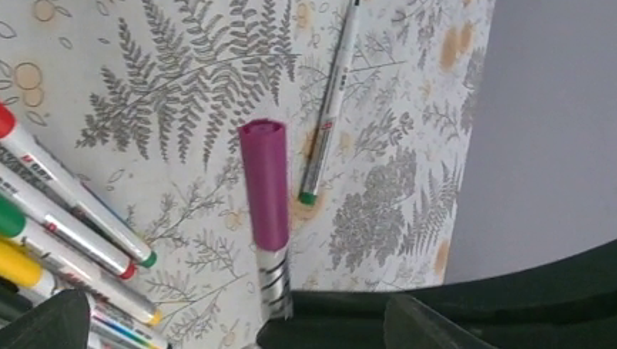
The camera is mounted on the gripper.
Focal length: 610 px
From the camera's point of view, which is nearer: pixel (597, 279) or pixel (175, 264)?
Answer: pixel (597, 279)
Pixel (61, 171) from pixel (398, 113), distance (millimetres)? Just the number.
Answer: 334
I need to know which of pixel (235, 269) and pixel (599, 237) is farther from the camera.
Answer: pixel (599, 237)
